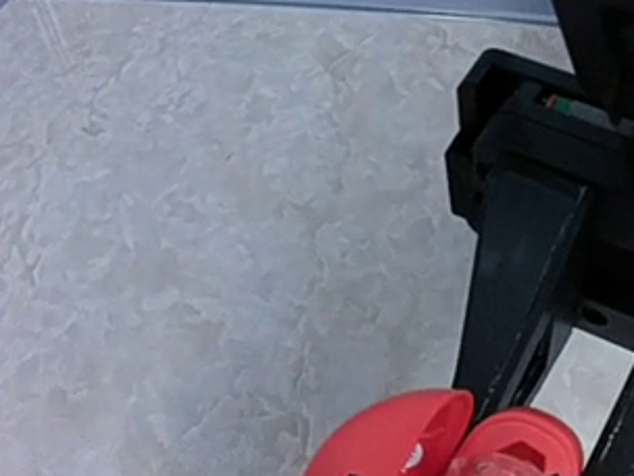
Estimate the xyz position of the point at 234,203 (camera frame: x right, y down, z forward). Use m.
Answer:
(-0.056, -0.023, 0.504)

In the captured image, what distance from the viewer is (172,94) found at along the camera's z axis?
0.588m

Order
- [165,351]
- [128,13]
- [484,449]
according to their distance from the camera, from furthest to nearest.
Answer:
[128,13], [165,351], [484,449]

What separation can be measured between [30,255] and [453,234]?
0.969 feet

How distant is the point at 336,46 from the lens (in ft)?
1.944

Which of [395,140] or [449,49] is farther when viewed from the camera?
[449,49]

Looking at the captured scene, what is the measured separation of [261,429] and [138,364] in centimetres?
8.9

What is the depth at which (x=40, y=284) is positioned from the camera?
487 millimetres

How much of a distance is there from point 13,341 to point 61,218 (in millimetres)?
104

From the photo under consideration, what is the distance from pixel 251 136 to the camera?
541mm

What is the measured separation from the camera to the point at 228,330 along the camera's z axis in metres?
0.440

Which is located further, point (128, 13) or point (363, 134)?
point (128, 13)

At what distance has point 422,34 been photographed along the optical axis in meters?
0.586

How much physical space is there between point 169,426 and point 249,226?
14.6 cm

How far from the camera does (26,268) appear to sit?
1.631ft

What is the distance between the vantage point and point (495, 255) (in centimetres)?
13.9

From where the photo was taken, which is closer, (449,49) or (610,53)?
(610,53)

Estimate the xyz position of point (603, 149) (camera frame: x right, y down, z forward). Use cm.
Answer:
(5.7, -1.7, 13.8)

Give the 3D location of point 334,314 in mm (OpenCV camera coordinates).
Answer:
(10, 45, 435)

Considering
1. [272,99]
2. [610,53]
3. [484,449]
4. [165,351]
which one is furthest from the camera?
[272,99]

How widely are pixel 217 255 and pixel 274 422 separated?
125 millimetres

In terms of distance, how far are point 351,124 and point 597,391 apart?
26.2cm

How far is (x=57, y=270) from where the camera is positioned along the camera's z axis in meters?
0.491
